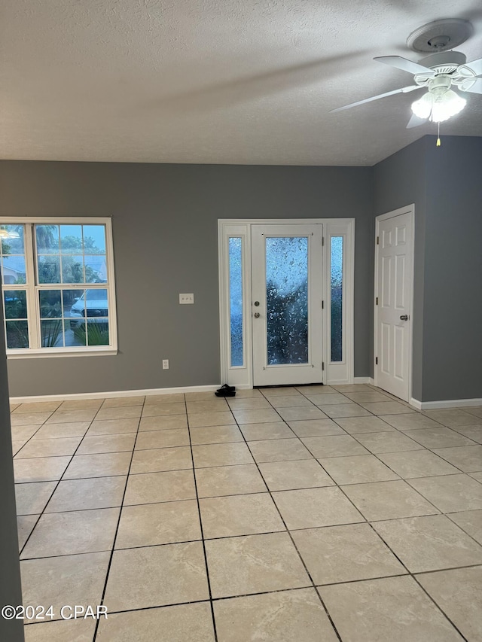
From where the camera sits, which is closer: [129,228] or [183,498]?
[183,498]

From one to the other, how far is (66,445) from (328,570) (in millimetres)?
2295

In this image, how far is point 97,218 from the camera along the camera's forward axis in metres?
4.34

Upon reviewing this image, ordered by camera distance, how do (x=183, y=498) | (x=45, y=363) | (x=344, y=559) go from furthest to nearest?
(x=45, y=363)
(x=183, y=498)
(x=344, y=559)

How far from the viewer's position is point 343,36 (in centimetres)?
218

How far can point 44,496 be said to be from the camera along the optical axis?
2.41m

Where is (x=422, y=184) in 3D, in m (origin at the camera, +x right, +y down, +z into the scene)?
(1.70, -1.28, 3.76)

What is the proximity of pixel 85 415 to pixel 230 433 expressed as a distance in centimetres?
152

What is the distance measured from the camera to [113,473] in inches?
106

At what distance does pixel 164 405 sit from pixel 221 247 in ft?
6.05

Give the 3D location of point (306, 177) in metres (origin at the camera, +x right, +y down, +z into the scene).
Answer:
(0.75, -1.65, 4.64)

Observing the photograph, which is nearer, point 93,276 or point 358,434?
point 358,434

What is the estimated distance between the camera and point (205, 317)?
460cm

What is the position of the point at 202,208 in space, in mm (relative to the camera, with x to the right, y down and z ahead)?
(-426, -1265, 4504)

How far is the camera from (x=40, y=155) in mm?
4043

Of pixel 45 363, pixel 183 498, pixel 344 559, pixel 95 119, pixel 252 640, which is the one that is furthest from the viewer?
pixel 45 363

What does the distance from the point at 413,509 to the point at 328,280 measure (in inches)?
118

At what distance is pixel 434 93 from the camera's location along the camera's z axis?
225cm

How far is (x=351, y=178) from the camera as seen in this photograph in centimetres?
471

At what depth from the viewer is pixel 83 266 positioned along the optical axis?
4422mm

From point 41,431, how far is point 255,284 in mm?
2622

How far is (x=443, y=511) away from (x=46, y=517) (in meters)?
2.15

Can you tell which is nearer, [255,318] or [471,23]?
[471,23]
